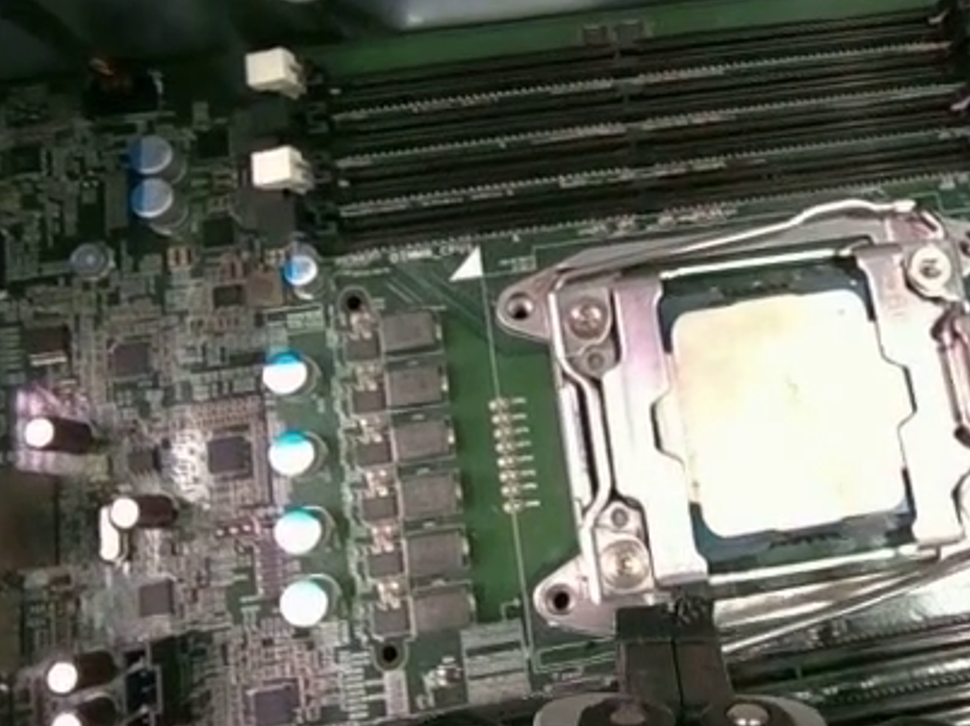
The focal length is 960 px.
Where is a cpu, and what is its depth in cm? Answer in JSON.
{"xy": [785, 408], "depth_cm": 18.1}
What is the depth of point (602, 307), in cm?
18.5
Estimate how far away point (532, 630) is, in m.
0.176
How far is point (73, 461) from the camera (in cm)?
17.8
